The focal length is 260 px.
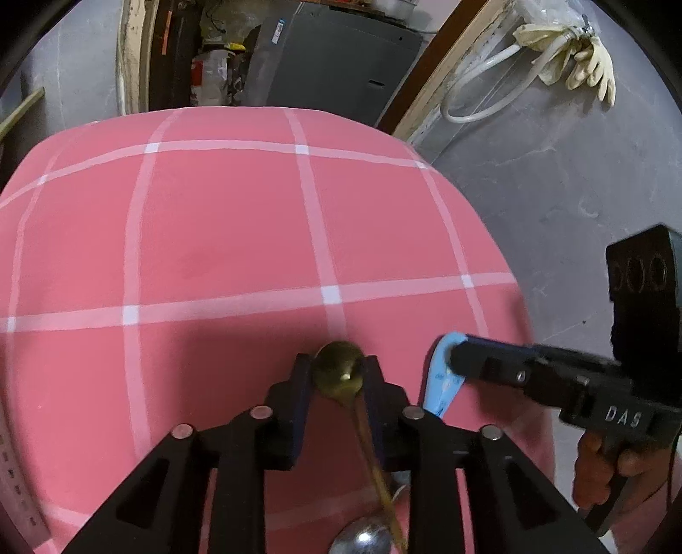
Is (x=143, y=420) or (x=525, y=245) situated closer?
(x=143, y=420)

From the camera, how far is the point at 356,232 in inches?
5.93

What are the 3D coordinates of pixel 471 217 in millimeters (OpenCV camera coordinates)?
(117, -69, 199)

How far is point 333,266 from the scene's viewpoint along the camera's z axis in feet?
0.45

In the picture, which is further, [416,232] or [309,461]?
[416,232]

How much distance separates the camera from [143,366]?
93mm

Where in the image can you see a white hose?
(491, 62)

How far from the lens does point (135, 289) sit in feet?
0.33

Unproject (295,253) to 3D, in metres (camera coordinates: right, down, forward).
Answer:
(-0.021, -0.022, 0.134)

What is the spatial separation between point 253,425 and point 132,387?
0.226 feet

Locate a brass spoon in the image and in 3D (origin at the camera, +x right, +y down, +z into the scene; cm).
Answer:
[338, 370], at (0.1, 3.2, 11.3)

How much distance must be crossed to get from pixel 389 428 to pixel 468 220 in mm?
185

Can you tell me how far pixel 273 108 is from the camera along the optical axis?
188 mm

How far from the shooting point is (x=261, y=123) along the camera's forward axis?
161mm

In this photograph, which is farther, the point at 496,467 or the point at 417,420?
the point at 417,420

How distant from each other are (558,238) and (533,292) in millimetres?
142

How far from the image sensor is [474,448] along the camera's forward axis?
0.06 m

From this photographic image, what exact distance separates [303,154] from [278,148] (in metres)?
0.02

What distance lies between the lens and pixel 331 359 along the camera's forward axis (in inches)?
4.54
